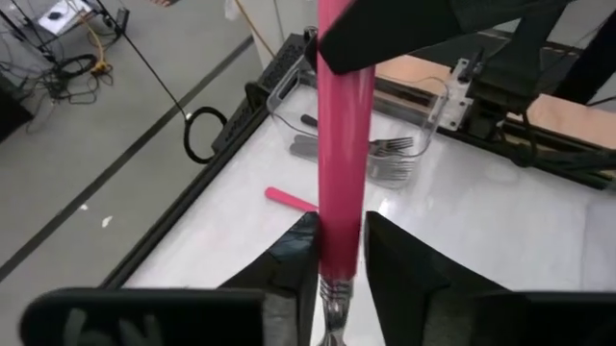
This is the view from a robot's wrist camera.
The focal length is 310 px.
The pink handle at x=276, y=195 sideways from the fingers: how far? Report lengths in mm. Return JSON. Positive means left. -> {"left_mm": 67}
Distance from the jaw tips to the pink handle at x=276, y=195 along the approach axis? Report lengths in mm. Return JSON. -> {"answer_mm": 370}
